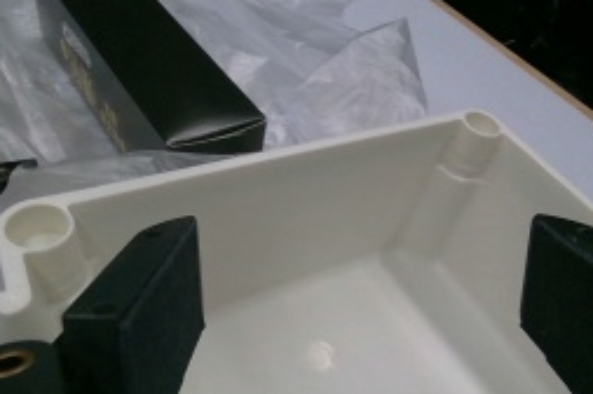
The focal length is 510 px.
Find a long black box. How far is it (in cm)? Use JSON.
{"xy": [167, 102], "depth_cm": 22.2}
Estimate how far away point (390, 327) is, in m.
0.234
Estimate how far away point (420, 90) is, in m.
0.244
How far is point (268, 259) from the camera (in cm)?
21.3
